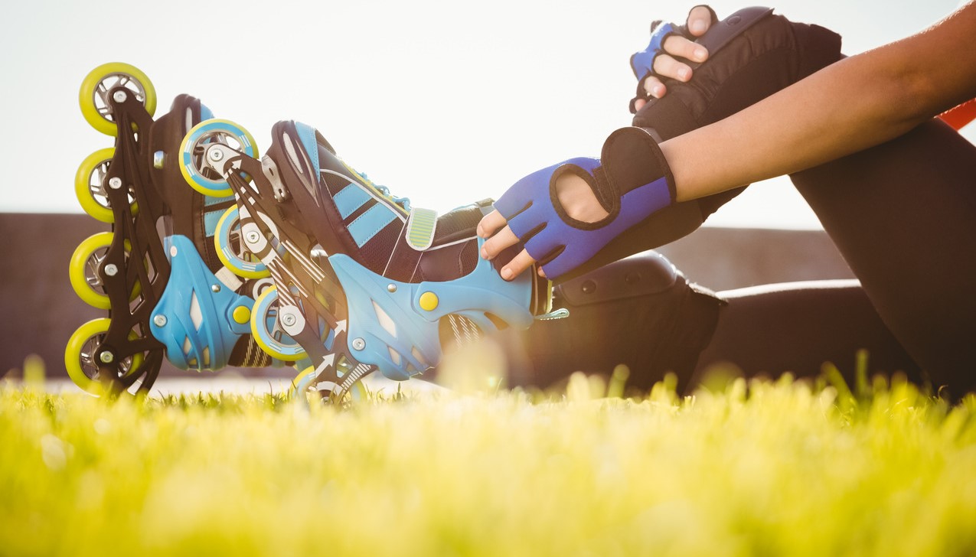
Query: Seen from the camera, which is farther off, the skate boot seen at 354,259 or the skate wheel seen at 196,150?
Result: The skate wheel.
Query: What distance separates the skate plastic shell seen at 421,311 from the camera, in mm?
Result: Around 573 millimeters.
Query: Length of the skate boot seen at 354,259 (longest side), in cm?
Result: Around 35.4 centimeters.
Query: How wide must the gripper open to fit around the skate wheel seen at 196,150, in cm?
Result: Around 7.7 centimeters.
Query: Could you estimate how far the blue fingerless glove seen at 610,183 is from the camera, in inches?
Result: Around 20.4 inches.
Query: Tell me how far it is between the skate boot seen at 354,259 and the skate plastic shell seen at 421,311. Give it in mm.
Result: Around 77 millimeters.
